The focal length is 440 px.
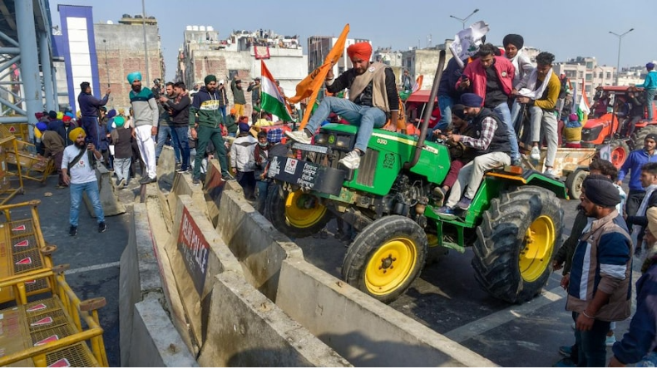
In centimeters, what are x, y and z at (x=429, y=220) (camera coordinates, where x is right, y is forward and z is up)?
(121, 532, -43)

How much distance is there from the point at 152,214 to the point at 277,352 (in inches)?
191

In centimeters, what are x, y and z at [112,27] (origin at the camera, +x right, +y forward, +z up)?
(-2641, 5419, 1929)

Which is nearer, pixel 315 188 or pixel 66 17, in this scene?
pixel 315 188

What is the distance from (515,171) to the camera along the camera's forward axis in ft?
16.5

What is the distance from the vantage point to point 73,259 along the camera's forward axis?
668 cm

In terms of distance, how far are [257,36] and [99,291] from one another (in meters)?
73.9

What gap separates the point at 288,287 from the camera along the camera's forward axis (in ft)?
14.3

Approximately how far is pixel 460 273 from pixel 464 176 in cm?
172

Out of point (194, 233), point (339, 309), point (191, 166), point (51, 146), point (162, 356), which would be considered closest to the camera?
point (162, 356)

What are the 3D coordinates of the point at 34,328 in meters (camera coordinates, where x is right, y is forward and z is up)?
(-2.75, 4.14, -1.35)

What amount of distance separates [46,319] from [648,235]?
542 centimetres

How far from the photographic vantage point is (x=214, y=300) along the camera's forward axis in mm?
4004

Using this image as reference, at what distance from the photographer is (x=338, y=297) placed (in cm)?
367

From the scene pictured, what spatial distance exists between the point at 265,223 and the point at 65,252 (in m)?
3.79

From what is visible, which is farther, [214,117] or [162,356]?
[214,117]

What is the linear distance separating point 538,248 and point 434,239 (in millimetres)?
1272

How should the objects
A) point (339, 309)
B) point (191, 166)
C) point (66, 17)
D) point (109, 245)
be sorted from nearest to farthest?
point (339, 309)
point (109, 245)
point (191, 166)
point (66, 17)

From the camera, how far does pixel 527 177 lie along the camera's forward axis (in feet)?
17.0

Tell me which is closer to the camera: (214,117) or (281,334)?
(281,334)

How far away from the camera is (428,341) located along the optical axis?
2836mm

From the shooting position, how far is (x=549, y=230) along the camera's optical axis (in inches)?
213

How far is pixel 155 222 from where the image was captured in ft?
23.4
